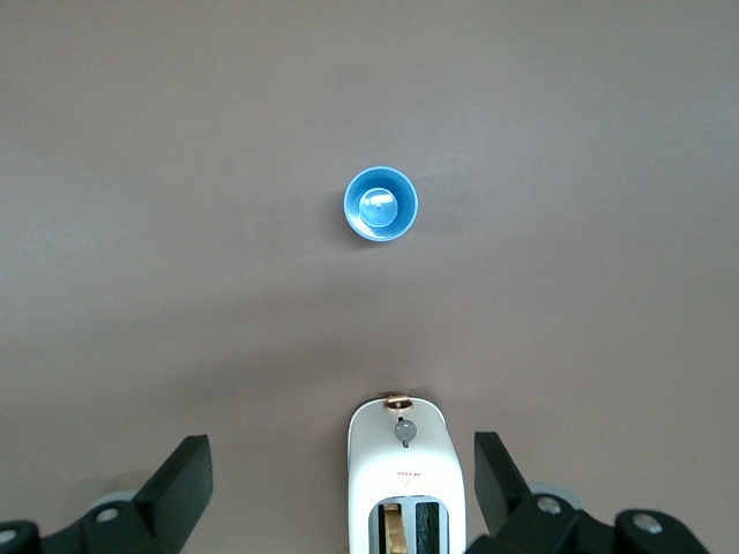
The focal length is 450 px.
[request] With depth held fixed, what translation aligns the gripper with the toaster at (405, 473), in centimeters?
[reply] Right by 5.0 cm / down by 19.0 cm
[request] Measured only along the gripper's pointing direction, how far away from the fingertips is the toaster at (405, 473), in centimeters?
[reply] 30.2 cm
